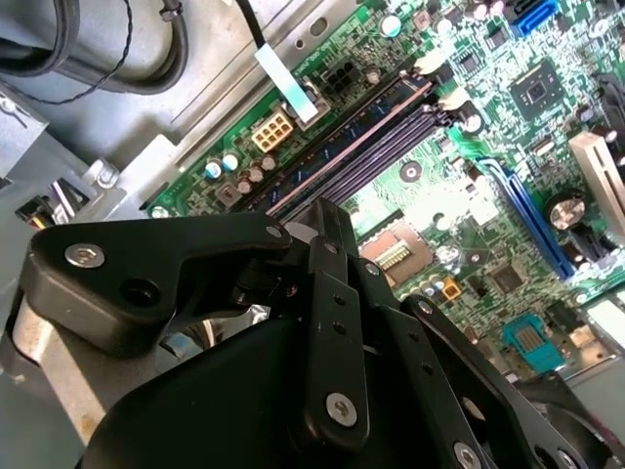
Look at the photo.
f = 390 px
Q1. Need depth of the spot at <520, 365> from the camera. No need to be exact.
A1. approximately 253 millimeters

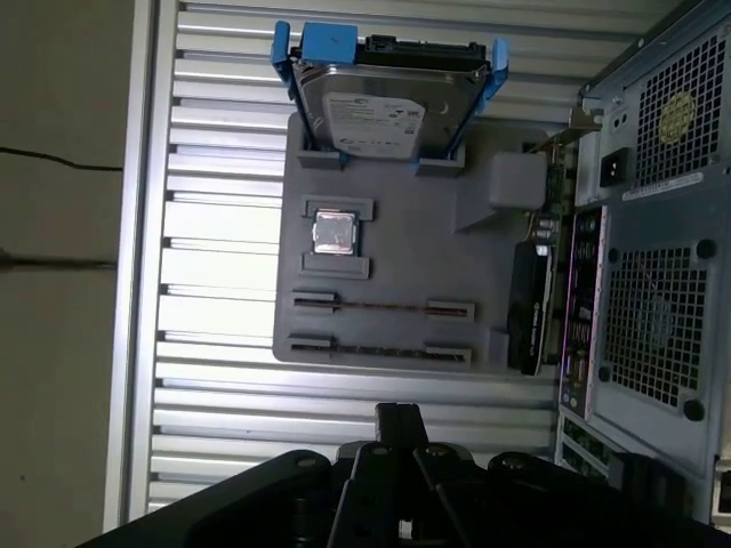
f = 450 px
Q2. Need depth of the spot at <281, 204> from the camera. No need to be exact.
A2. approximately 376 millimeters

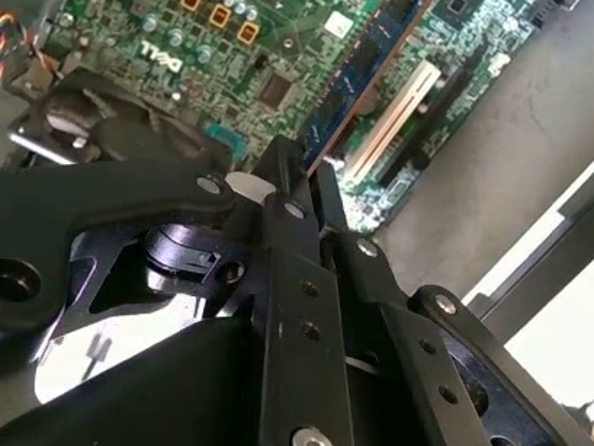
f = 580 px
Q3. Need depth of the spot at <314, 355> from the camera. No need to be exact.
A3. approximately 79 millimeters

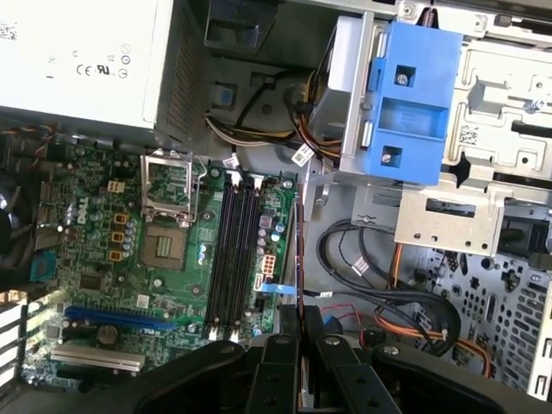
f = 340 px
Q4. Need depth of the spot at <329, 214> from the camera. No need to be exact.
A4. approximately 350 millimeters

